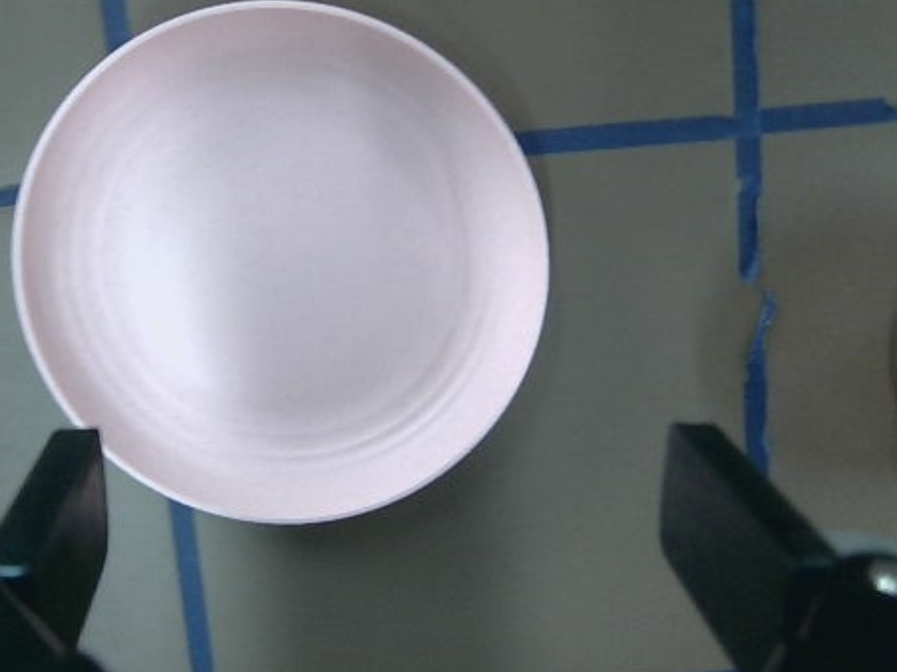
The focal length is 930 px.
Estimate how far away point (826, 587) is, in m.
0.105
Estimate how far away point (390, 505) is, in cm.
38.6
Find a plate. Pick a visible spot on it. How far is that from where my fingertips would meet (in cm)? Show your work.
Where the fingertips would meet: pixel (381, 457), depth ≈ 15.9 cm
Plate: pixel (279, 245), depth ≈ 36.4 cm
Ahead = object depth - fingertip depth = 36.4 - 15.9 = 20.5 cm
Right of the fingertips ≈ -2.5 cm
Down from the fingertips ≈ -3.3 cm
Distance = √(ahead² + right² + down²) = √(20.5² + (-2.5)² + (-3.3)²) = 20.9 cm
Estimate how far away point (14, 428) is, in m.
0.380
